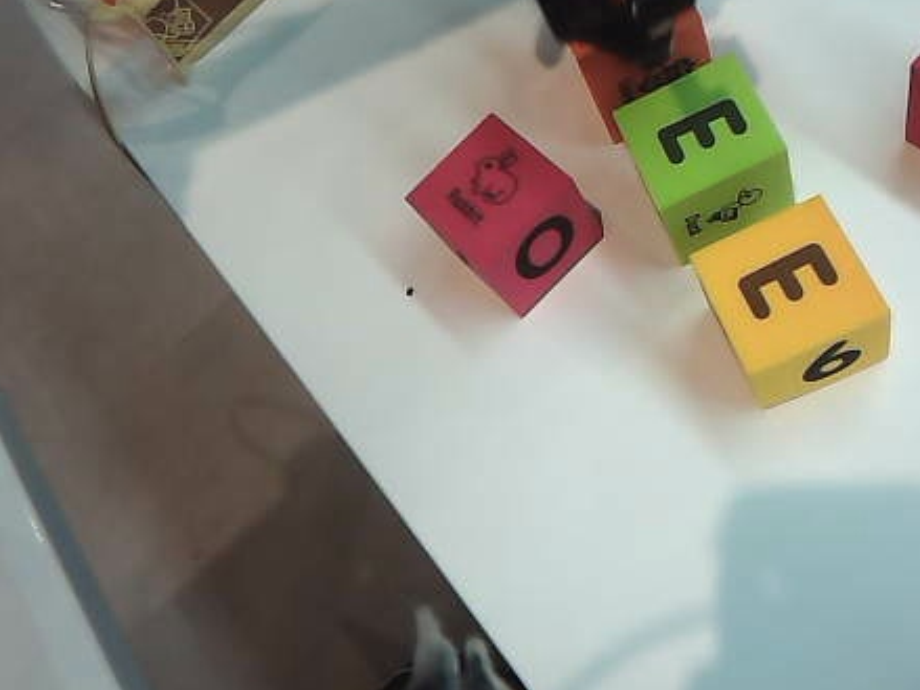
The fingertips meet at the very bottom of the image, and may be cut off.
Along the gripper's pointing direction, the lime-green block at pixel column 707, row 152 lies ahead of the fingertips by 0.267 metres.
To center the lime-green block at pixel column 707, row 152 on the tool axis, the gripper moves 0.062 metres right and 0.053 metres down.
